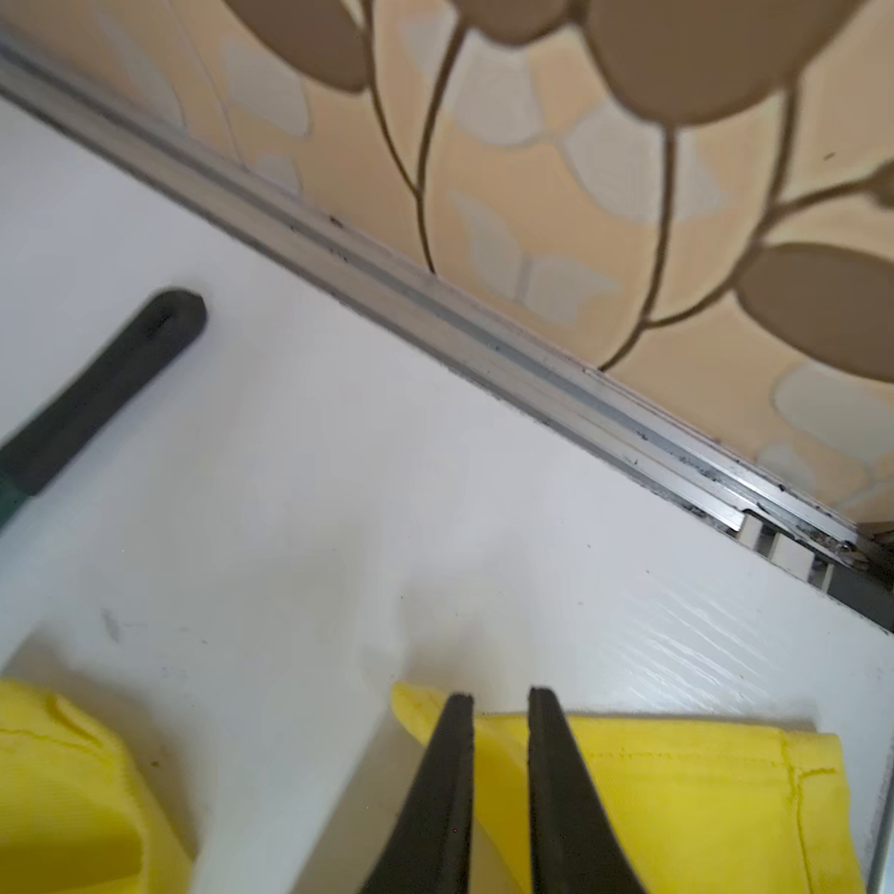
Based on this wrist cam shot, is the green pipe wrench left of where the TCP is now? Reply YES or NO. YES.
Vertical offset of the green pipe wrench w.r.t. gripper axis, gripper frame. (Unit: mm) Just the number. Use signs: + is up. 24
